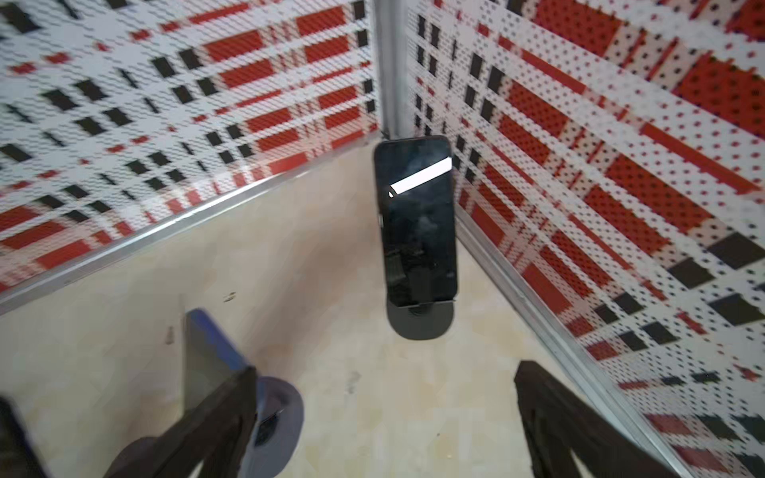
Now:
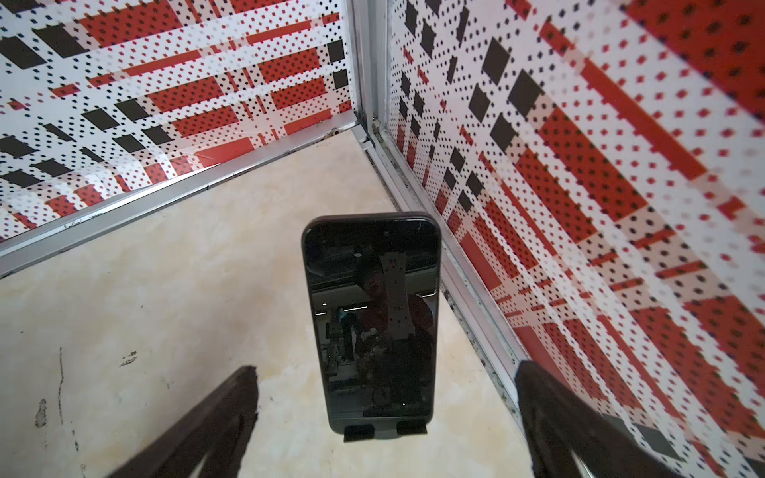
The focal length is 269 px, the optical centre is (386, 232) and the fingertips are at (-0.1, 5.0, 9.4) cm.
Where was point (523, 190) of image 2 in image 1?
[506, 144]
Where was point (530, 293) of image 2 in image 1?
[525, 228]
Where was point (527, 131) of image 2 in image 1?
[500, 101]
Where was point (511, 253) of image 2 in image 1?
[507, 200]
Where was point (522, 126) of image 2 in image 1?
[497, 99]
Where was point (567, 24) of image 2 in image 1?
[509, 33]
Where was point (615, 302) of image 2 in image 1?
[588, 210]
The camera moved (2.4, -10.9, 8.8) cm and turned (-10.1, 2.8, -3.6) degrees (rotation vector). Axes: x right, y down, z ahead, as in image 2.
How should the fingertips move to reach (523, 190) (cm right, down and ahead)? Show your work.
Match in image 1: (506, 144)
Lens distortion: small, but non-square pixels can throw off triangulation
Estimated depth ≈ 20.8 cm
Right of the camera ≈ 10.6 cm
Down from the camera ≈ -3.0 cm
From the fingertips = (right, down, depth) - fingertips = (10.6, -3.0, 20.8) - (-0.1, 5.0, 9.4) = (10.7, -8.0, 11.4) cm
Between the fingers? no
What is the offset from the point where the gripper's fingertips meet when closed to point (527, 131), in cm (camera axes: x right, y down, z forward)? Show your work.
Match in image 1: (500, 101)
Lens distortion: small, but non-square pixels can throw off triangulation
Estimated depth ≈ 18.1 cm
Right of the camera ≈ 9.5 cm
Down from the camera ≈ -6.4 cm
From the fingertips = (right, down, depth) - fingertips = (9.5, -6.4, 18.1) - (-0.1, 5.0, 9.4) = (9.6, -11.4, 8.7) cm
Between the fingers? no
